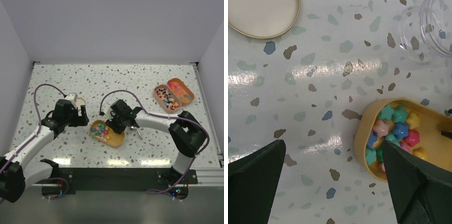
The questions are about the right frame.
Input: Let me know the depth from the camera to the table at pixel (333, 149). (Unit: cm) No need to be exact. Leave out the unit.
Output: 24
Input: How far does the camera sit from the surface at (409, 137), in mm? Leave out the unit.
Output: 249
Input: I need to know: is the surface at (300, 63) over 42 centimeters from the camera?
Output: No.
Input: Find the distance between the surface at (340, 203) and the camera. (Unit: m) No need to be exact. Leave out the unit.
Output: 0.25
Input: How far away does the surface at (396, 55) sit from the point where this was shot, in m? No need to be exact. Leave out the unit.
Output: 0.25
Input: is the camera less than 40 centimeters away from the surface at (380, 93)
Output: Yes.
